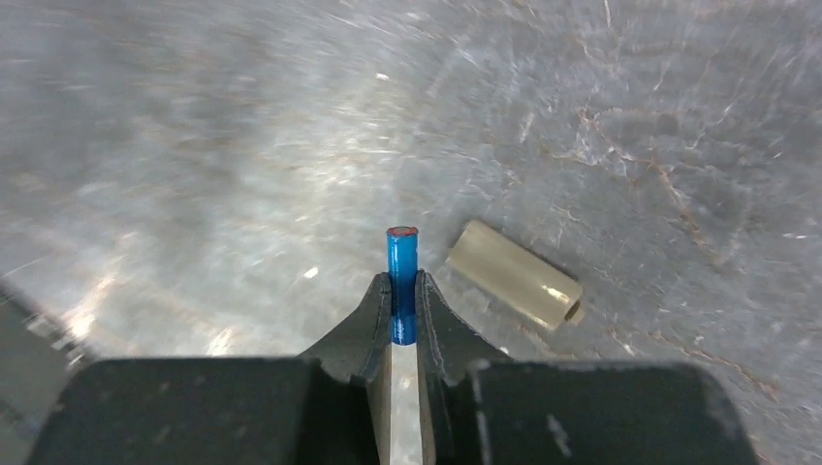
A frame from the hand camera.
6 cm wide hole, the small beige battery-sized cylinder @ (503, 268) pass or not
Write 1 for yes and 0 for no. 1
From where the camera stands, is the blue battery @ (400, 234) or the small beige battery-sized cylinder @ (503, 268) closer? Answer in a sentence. Comparing the blue battery @ (400, 234) and the small beige battery-sized cylinder @ (503, 268), the smaller distance from the camera belongs to the blue battery.
